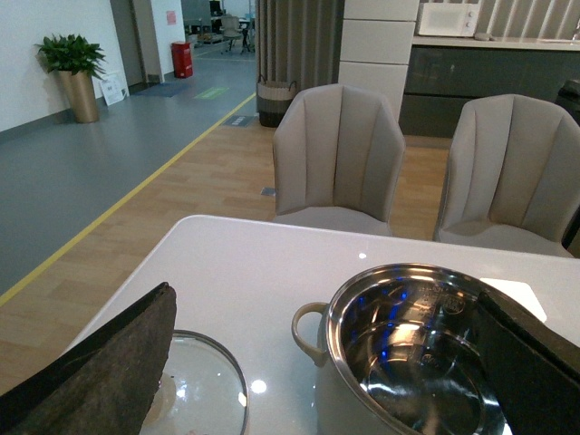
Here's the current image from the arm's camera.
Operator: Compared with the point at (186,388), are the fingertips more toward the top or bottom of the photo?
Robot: top
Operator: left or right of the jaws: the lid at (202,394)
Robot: left
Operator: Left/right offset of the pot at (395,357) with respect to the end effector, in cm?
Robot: 12.6 centimeters to the right
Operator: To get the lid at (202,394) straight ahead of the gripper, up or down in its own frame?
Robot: down
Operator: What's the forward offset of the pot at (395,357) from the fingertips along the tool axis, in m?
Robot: around 0.234 meters
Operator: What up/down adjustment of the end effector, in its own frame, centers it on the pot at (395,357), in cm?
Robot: 30.6 centimeters down
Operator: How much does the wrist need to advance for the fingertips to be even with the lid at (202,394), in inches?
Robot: around 8.4 inches
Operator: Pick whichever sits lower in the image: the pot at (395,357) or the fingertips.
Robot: the pot at (395,357)
